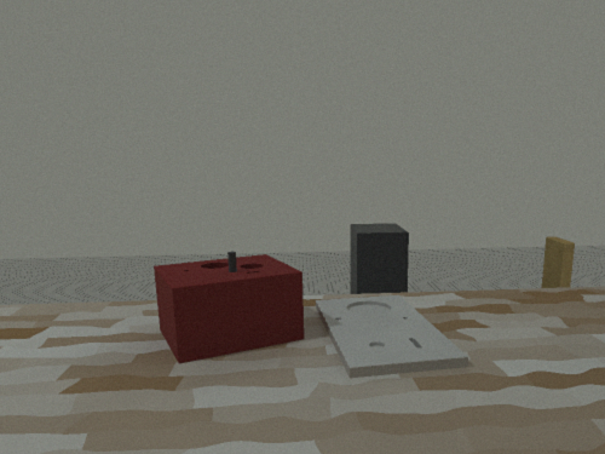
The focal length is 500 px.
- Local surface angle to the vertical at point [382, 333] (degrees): 90°
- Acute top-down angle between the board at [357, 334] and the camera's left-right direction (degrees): 83°
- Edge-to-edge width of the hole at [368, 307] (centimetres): 5.2 centimetres
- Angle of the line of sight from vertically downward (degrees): 82°
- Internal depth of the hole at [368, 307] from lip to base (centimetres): 0.4 centimetres
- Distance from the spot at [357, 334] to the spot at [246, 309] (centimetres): 11.2 centimetres
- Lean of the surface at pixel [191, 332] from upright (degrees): 0°
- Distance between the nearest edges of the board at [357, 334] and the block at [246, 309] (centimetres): 2.7 centimetres
